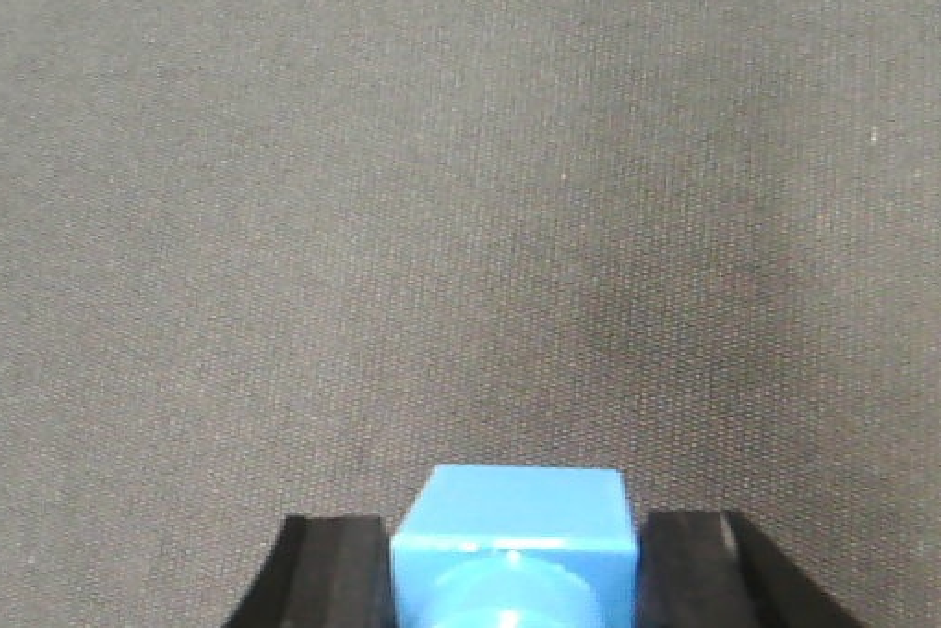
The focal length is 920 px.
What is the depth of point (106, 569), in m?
0.27
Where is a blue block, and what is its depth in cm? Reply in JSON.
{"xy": [513, 558], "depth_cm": 9.9}
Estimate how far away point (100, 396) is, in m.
0.28
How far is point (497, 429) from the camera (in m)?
0.26
